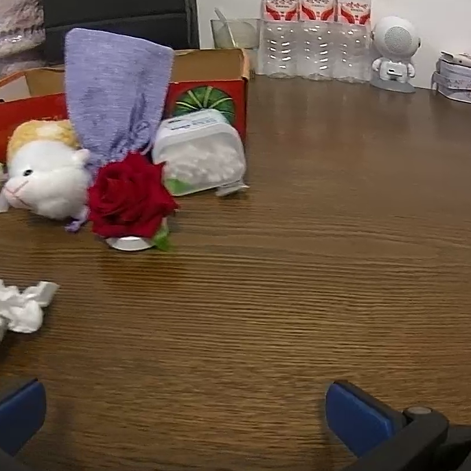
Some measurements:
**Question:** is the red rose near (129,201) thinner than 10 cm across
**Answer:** Yes

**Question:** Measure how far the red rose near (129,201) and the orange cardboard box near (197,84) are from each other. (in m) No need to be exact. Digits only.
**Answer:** 0.17

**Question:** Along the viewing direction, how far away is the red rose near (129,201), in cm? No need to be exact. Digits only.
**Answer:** 25

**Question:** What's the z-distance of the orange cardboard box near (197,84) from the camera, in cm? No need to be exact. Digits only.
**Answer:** 35

